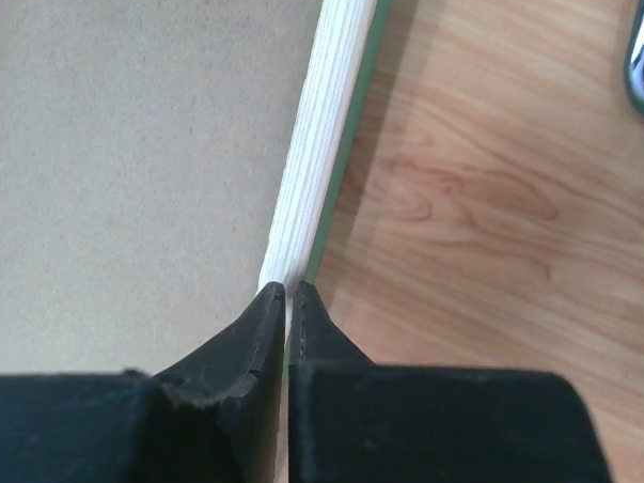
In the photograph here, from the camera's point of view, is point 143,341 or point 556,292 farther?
point 143,341

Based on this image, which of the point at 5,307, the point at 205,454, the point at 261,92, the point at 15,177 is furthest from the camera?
the point at 5,307

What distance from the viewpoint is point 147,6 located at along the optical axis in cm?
15.6

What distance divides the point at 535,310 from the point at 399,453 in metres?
0.138

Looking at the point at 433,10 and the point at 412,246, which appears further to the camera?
the point at 412,246

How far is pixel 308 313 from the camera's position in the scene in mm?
112

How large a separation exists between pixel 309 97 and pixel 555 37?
73mm

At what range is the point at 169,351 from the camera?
0.643 ft

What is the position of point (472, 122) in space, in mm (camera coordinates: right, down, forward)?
(46, -37, 143)

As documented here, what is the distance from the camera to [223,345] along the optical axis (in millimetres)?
91

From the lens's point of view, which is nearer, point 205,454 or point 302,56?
point 205,454

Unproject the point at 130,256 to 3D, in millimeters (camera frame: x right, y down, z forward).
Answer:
(-79, 6, 186)

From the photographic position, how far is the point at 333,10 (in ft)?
0.460

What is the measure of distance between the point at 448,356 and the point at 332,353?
0.297 ft

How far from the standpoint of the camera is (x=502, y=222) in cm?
14.9

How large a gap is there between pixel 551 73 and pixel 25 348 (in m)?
0.247

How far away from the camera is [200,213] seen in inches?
6.83

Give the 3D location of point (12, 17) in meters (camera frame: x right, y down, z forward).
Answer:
(-0.119, -0.086, 0.168)

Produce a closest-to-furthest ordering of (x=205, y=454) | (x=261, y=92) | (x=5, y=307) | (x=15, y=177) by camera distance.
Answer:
(x=205, y=454) → (x=261, y=92) → (x=15, y=177) → (x=5, y=307)

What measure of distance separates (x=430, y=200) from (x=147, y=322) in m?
0.128

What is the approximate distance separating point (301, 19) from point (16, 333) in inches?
7.61

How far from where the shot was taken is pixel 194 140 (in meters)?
0.165

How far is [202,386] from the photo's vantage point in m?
0.070
